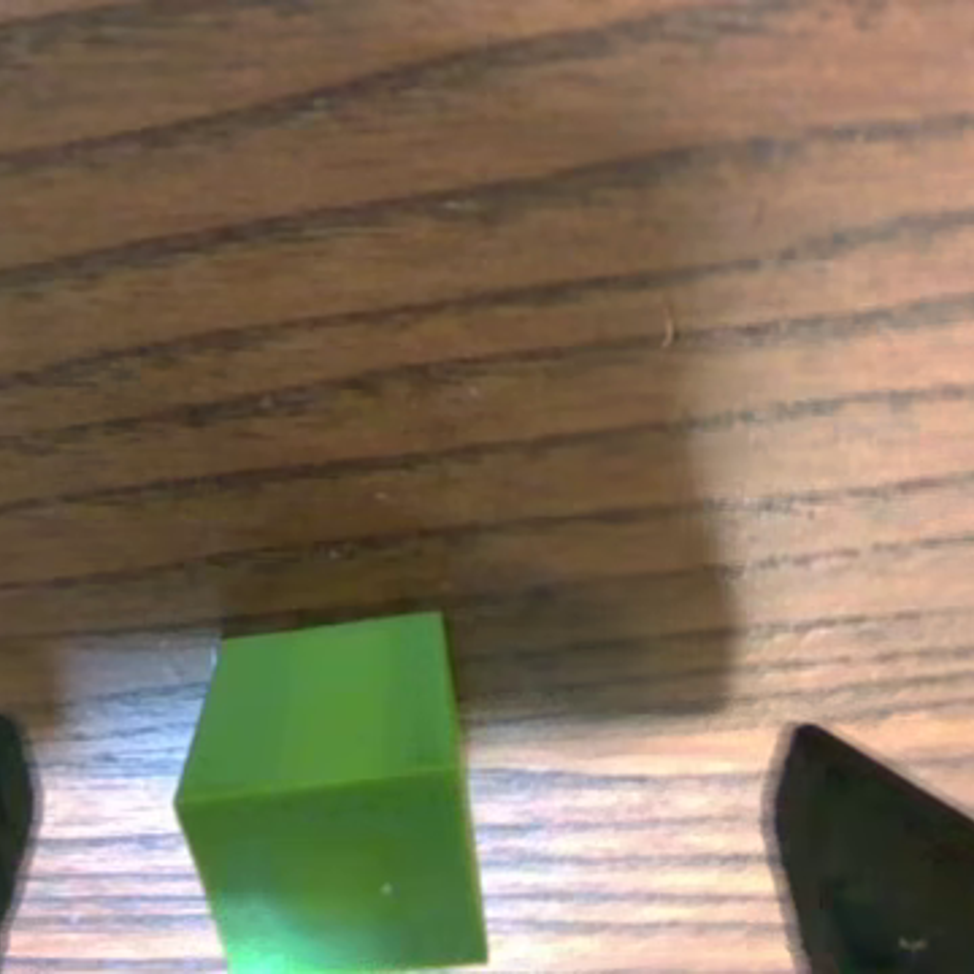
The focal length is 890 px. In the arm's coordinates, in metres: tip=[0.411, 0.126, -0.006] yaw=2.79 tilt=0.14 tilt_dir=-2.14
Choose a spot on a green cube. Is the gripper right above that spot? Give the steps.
Green cube: at (326, 821)
Where the gripper would land: (399, 768)
Gap right in the picture ≈ -0.007 m
Gap up in the picture ≈ 0.007 m (measured parallel to the ground, though from here the point appears below the landing spot)
Picture right, in the arm's axes = (cos(yaw), sin(yaw)) = (cos(2.79), sin(2.79)) = (-0.939, 0.344)
Picture up, in the arm's axes = (-sin(yaw), cos(yaw)) = (-0.344, -0.939)
Move = gap right × picture right + gap up × picture up = -0.007 × (-0.939, 0.344) + 0.007 × (-0.344, -0.939) = (0.004, -0.009) m
New position = tip + move = (0.411, 0.126) + (0.004, -0.009) = (0.415, 0.117) m
Length of the move = √(0.004² + (-0.009)²) = 0.010 m
Lined up (within 0.02 m)? 0.010 < 0.02, so yes
